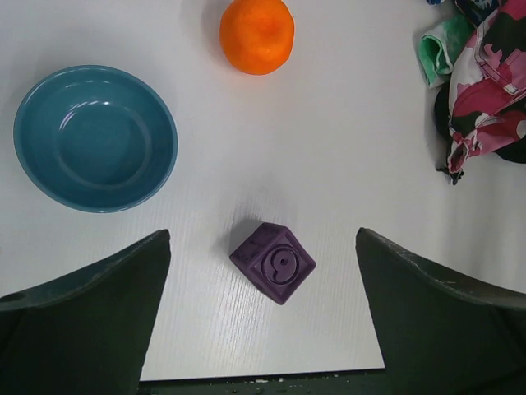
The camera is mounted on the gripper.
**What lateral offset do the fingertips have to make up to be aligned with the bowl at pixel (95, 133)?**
left: 149 mm

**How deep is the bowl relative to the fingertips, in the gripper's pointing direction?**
145 mm

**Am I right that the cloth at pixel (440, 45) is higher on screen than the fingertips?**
yes

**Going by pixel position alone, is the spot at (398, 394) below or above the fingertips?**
below

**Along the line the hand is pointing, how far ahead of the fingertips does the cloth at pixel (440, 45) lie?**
356 mm

